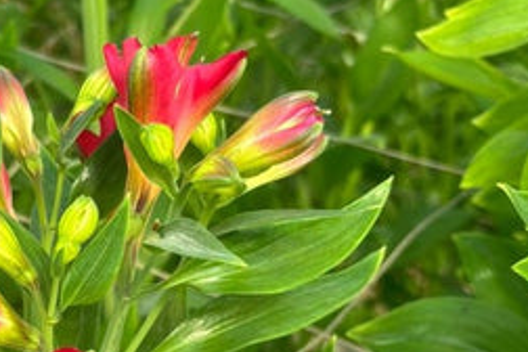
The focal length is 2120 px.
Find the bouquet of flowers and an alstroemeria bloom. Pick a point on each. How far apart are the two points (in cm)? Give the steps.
Bouquet of flowers: at (45, 344), depth ~ 66.4 cm
Alstroemeria bloom: at (164, 86), depth ~ 66.1 cm
Offset across the image ~ 8.9 cm
Depth offset = 66.4 - 66.1 = 0.3 cm
Distance = sqrt(offset across the image**2 + depth offset**2) = sqrt(8.9**2 + 0.3**2) = 8.9 cm
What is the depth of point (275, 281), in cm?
65.4
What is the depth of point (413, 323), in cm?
84.1
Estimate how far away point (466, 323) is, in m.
0.840
